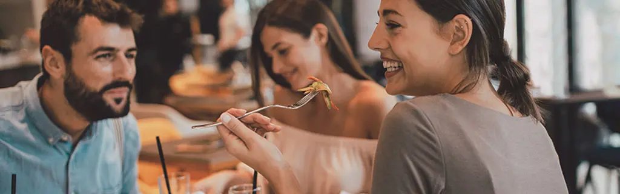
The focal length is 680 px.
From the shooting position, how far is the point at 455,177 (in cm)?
126

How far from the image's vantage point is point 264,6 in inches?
86.6

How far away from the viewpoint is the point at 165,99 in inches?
261

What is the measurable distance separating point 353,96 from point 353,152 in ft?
0.57

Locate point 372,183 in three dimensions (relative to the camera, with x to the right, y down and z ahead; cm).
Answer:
(12, 17, 133)

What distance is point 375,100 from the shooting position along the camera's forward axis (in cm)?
209

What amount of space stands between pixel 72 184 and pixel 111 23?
0.39 meters

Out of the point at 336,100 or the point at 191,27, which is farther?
the point at 191,27

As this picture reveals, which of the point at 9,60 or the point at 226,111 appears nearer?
the point at 226,111

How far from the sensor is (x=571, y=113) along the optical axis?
513cm

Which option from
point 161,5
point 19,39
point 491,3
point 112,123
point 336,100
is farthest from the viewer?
point 161,5

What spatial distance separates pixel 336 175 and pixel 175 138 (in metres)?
1.67

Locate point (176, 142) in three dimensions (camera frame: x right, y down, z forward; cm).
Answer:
(-66, 23, 338)

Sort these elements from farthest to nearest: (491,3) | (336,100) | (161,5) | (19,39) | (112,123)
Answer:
(161,5), (19,39), (336,100), (112,123), (491,3)

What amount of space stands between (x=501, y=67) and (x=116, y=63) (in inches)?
34.8

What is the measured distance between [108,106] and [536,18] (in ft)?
17.2

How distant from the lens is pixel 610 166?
4809 millimetres

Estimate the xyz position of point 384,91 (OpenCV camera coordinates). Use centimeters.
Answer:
(23, -2, 212)

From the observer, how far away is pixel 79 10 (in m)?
1.56

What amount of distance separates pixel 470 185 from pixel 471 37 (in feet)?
0.98

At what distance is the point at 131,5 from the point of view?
5.67 ft

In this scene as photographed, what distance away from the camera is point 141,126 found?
2.76m

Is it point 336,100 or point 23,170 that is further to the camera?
point 336,100
